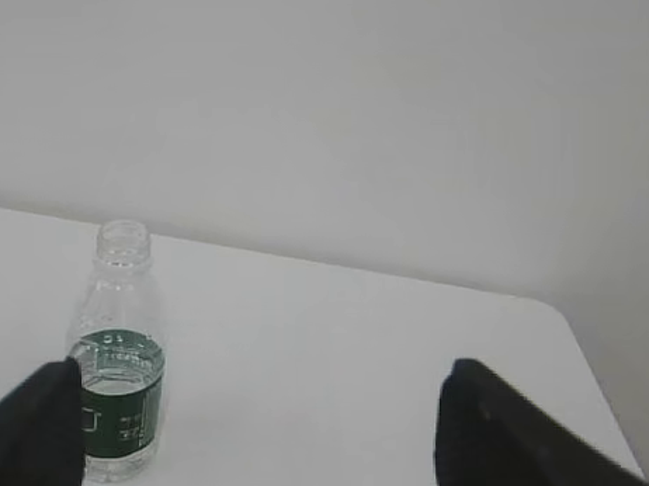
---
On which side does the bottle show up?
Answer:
left
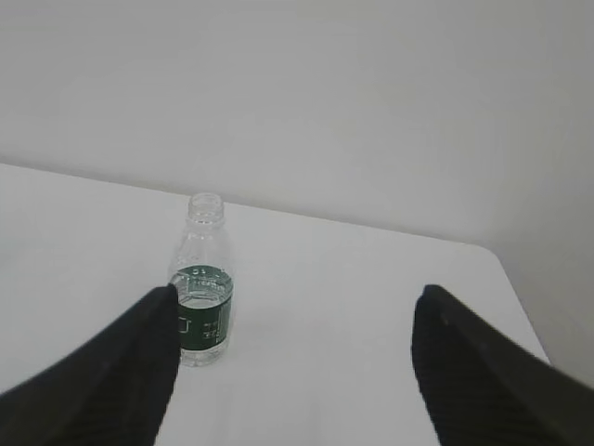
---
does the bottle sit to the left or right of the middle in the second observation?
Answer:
left
